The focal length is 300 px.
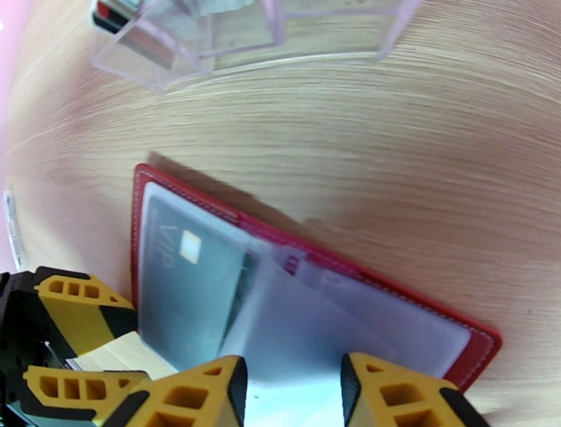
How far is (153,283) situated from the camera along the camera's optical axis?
0.398 feet

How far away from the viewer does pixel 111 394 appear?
88 mm

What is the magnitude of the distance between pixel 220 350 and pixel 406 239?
8.5 centimetres

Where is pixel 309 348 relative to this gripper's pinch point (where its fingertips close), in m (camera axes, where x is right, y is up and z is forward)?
(0.005, 0.004, 0.007)

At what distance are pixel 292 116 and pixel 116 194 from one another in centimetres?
10.6

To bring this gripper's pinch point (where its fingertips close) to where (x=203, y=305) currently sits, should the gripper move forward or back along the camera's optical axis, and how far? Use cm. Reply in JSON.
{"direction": "forward", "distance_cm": 2.0}

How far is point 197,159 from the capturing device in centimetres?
10.8

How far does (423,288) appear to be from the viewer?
82 millimetres

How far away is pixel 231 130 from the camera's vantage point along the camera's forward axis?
0.325 feet

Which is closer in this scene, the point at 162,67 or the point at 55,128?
the point at 162,67

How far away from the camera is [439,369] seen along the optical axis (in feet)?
0.264

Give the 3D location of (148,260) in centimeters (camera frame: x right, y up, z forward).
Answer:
(-6.3, -1.8, 11.9)

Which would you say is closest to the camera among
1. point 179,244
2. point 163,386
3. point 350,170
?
point 163,386

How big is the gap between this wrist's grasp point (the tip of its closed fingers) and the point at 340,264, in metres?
0.038

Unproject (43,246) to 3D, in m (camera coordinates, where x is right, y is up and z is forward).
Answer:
(-0.262, -0.028, 0.223)

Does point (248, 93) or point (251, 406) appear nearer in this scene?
point (248, 93)

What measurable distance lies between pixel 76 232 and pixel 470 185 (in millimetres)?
227

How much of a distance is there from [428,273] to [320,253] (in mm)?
35

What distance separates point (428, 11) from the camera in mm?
63

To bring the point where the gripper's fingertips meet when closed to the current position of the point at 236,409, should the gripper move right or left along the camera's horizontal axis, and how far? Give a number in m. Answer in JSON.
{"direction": "left", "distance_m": 0.018}

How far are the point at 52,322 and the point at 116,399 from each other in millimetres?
73

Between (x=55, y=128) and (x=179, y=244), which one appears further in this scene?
(x=55, y=128)

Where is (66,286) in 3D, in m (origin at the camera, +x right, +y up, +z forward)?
(-0.126, -0.037, 0.124)

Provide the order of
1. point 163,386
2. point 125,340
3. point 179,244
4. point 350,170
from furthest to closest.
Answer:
point 125,340
point 179,244
point 350,170
point 163,386

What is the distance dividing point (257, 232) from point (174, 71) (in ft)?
0.226

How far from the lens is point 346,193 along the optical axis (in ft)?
0.286

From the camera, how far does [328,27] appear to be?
77mm
